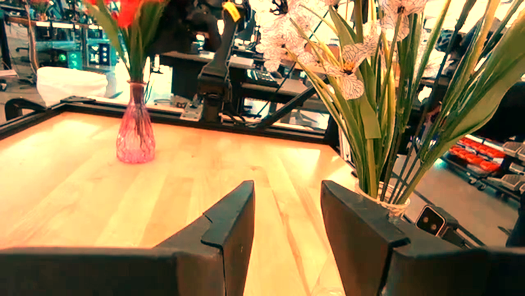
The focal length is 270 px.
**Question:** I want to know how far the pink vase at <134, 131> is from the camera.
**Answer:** 48.0 centimeters.

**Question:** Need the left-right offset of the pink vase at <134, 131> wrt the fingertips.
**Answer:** 24.7 centimeters to the left.

